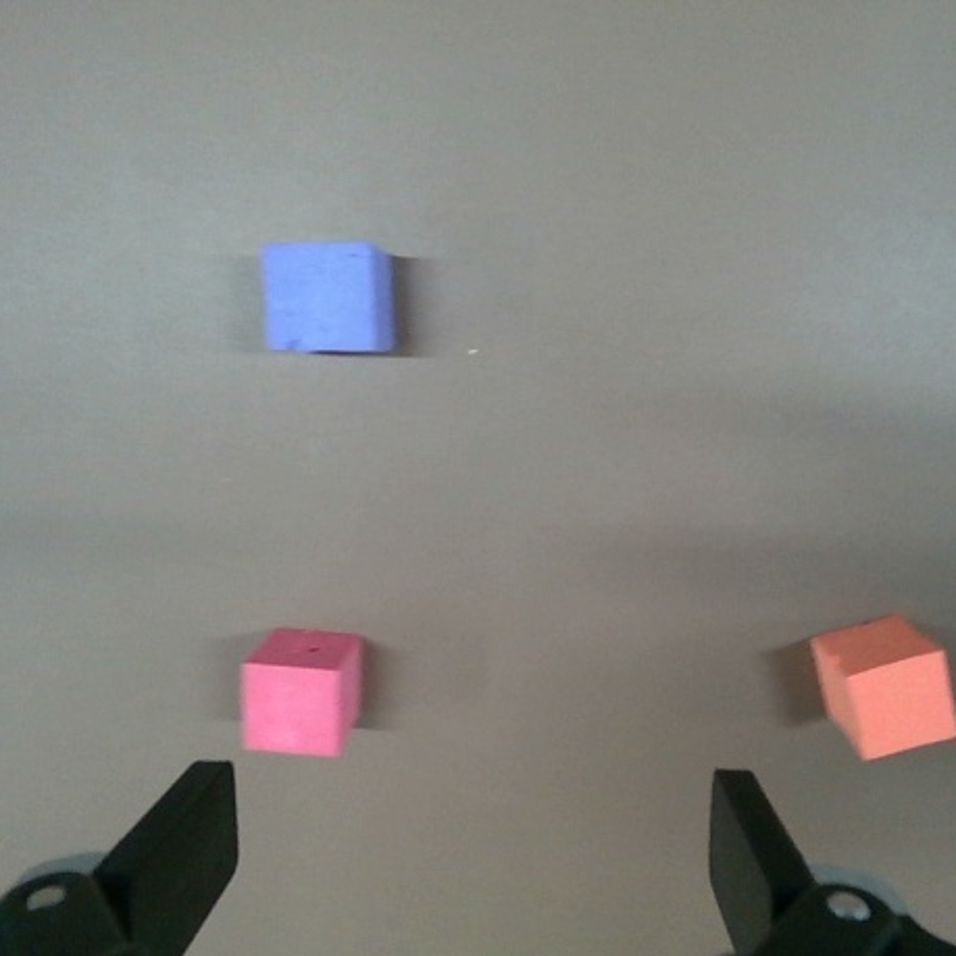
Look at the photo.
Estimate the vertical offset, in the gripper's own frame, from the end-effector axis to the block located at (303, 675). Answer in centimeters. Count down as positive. 7.0
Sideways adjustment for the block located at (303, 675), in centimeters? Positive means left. 12.7
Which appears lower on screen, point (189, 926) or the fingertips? point (189, 926)
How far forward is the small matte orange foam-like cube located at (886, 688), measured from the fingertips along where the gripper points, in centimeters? 31.6
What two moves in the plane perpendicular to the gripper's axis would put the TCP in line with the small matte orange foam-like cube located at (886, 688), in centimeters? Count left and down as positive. (-22.8, 7.4)
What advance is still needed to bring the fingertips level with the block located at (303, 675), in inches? 12.9
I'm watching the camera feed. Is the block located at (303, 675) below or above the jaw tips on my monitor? above
